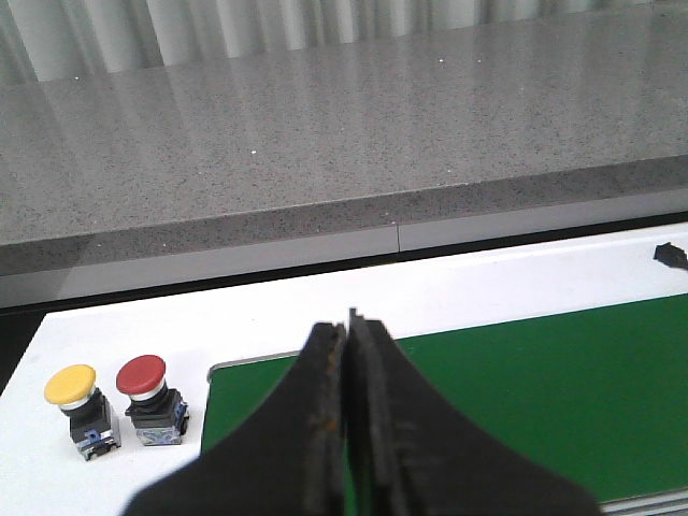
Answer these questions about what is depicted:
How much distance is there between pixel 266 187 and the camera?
23.88 inches

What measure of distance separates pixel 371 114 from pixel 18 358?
534mm

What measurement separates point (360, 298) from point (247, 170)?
0.215m

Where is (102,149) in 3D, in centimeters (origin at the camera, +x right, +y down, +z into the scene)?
(-34.6, -12.0, 75.7)

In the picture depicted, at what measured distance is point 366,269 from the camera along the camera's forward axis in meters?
0.617

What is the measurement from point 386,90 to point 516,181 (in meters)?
0.341

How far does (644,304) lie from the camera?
1.398 ft

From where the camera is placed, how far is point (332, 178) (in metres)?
0.606

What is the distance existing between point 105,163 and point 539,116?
576mm

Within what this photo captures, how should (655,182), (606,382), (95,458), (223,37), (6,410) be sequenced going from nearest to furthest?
(606,382), (95,458), (6,410), (655,182), (223,37)

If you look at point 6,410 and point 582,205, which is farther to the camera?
point 582,205

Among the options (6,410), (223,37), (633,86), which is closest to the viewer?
(6,410)

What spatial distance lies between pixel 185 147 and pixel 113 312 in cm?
24.8

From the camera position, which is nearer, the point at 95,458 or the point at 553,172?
the point at 95,458

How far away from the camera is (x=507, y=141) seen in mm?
634

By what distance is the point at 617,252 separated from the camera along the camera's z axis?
591mm

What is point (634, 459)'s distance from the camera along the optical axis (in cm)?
32.2

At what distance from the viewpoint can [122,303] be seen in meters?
0.615

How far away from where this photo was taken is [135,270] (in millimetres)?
604

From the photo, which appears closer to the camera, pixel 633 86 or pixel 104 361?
pixel 104 361

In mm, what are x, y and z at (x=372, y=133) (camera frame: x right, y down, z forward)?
(37, -133, 701)

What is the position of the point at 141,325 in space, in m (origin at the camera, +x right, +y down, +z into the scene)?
(-0.222, 0.100, 0.579)

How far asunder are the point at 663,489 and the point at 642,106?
519 mm
